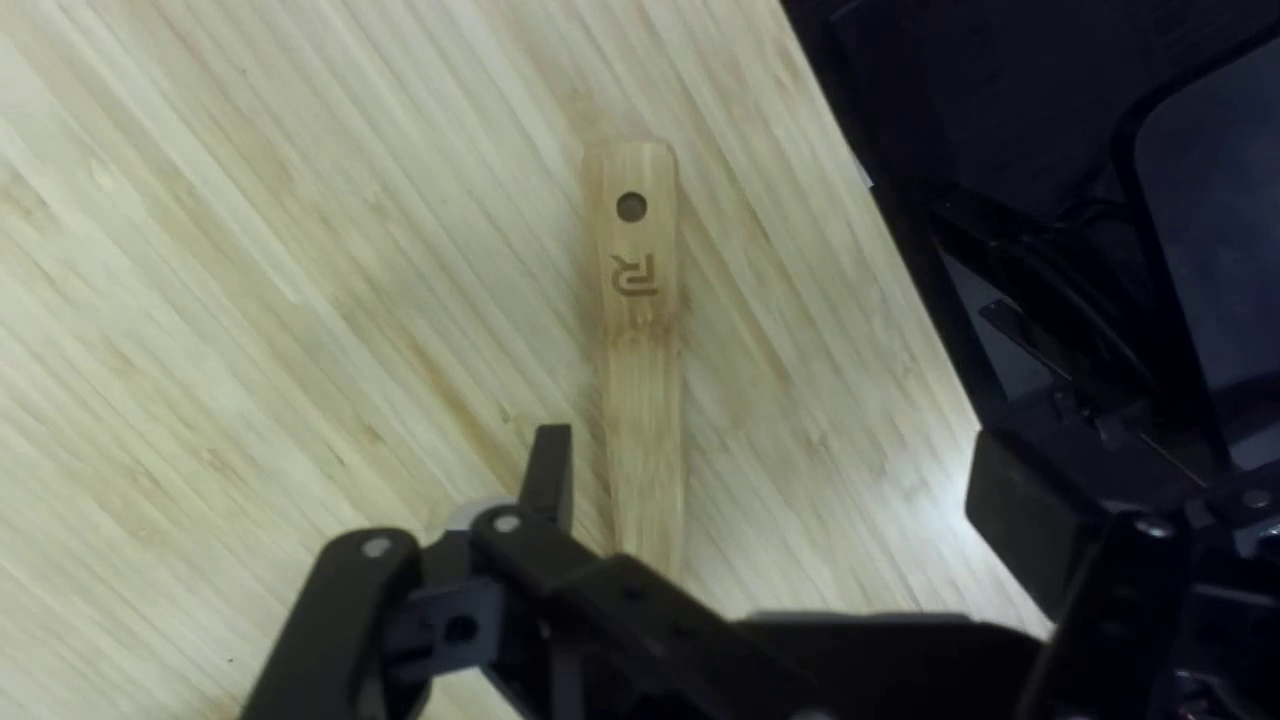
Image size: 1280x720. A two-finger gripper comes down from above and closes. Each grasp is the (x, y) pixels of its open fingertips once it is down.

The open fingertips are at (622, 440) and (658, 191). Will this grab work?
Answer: No

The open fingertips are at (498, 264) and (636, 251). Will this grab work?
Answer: No

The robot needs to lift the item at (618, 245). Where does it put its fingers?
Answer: [[567, 378], [720, 373]]

